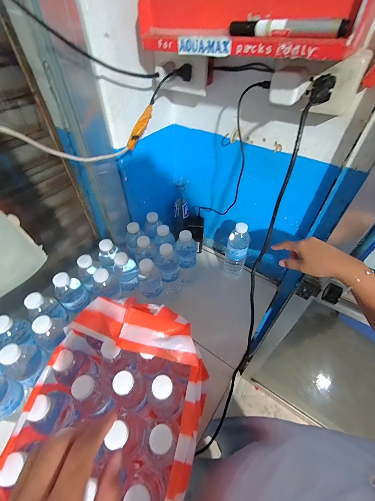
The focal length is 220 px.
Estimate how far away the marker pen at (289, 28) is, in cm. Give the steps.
Opposite edges: (229, 28), (348, 28)
Physical size across the line of sight ~ 14.4 cm
Apparent size = 348 - 229 = 119 px
Distance from the camera = focal length * physical size / apparent size = 220 * 14.4 / 119 = 26.6 cm
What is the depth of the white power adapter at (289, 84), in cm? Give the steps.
Opposite edges: (270, 83), (310, 83)
Physical size across the line of sight ~ 6.3 cm
Apparent size = 310 - 270 = 40 px
Distance from the camera = focal length * physical size / apparent size = 220 * 6.3 / 40 = 34.6 cm
